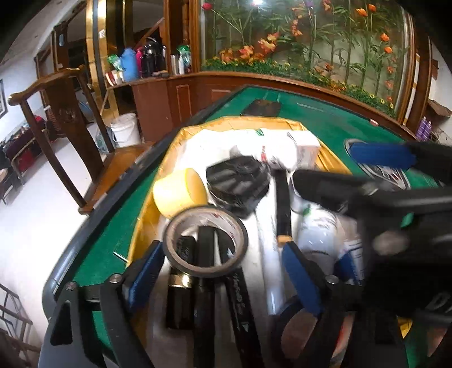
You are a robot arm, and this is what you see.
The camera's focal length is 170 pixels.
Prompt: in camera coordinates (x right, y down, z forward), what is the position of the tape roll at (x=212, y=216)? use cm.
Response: (-0.8, 1.6, 13.1)

